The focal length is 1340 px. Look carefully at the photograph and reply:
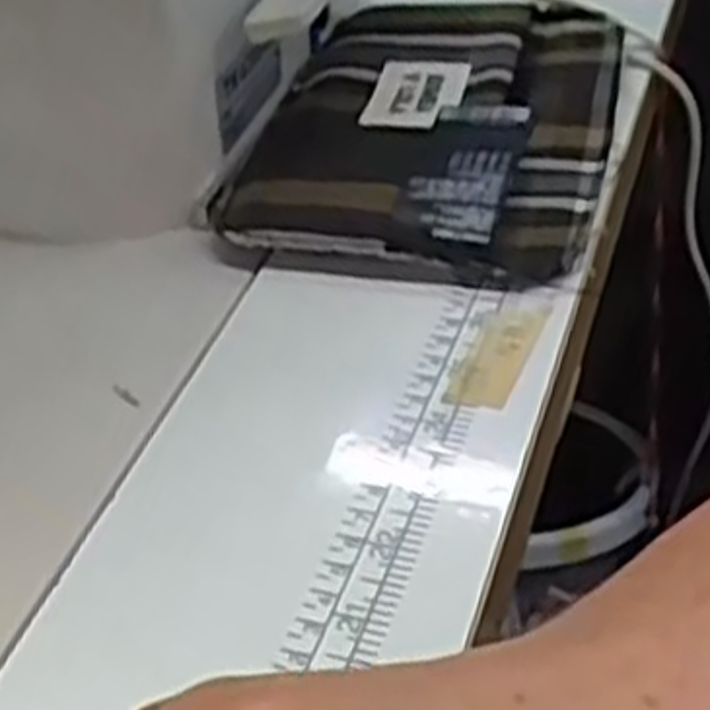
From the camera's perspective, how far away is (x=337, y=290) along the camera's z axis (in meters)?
0.443

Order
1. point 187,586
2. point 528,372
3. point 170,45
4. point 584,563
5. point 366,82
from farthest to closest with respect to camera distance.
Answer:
point 584,563
point 366,82
point 170,45
point 528,372
point 187,586

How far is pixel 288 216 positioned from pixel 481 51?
13.3 centimetres

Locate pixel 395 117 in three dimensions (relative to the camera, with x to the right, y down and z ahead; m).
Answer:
(0.015, -0.089, 0.502)

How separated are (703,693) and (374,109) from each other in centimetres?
36.9

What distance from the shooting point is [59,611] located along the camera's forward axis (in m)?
0.336

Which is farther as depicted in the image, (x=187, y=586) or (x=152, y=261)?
(x=152, y=261)

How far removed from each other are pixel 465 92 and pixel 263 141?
0.262 ft

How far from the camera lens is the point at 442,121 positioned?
0.496 metres

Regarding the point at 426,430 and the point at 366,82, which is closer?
the point at 426,430

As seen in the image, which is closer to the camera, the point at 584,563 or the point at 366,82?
the point at 366,82

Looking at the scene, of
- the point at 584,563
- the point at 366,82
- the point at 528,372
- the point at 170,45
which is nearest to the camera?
the point at 528,372

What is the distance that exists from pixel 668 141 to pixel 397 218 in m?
0.198

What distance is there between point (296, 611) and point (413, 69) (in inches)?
9.85

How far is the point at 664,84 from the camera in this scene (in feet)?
1.926

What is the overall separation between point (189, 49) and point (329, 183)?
65 millimetres

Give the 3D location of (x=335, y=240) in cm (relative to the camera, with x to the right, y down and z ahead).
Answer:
(-0.6, -3.8, 44.5)

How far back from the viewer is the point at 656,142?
0.611 m

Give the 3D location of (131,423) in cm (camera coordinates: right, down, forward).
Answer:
(-6.5, 2.0, 39.4)

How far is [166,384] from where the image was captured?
405 mm

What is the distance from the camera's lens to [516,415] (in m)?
0.387

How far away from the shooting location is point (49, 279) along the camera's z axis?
0.457 metres

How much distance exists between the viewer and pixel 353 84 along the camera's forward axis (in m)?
0.531
